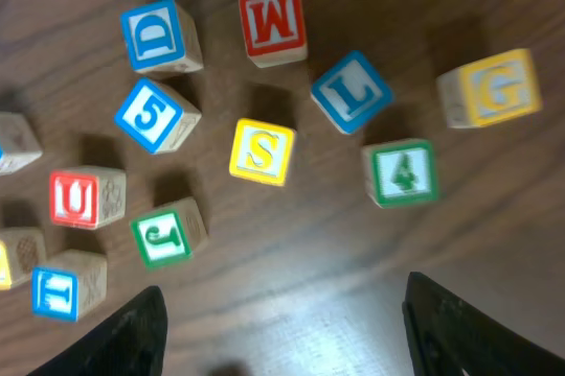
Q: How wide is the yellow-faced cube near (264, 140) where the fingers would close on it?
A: Close to 3 cm.
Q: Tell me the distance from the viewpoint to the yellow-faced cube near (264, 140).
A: About 18 cm from the camera.
